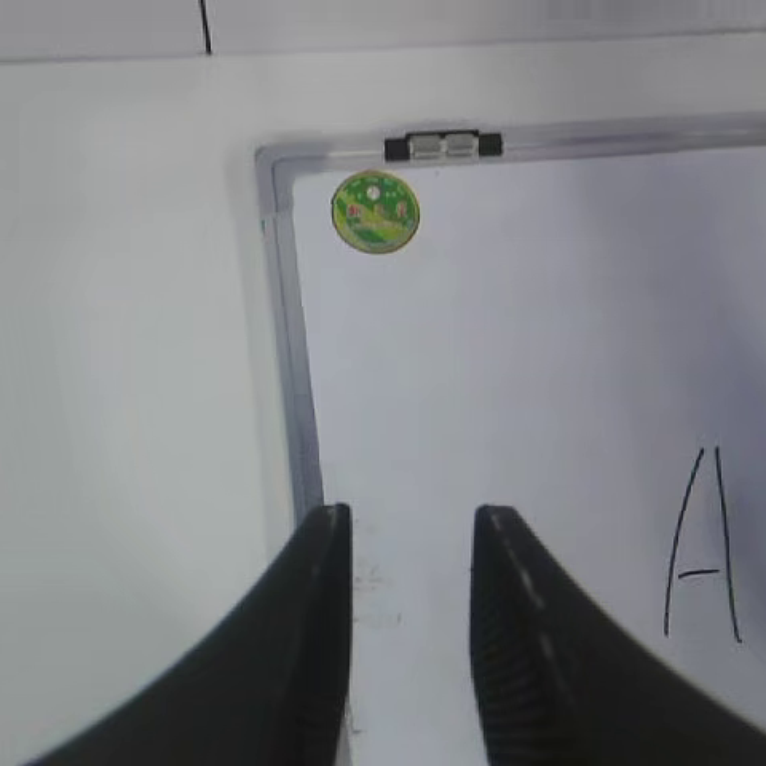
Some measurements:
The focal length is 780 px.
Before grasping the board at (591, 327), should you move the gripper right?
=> yes
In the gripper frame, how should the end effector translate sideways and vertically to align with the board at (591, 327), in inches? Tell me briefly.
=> Shift 4.5 in to the right and 3.3 in down.
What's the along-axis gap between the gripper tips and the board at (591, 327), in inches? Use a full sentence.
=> The forward offset of the board at (591, 327) from the gripper's fingertips along the gripper's axis is 14.0 in.
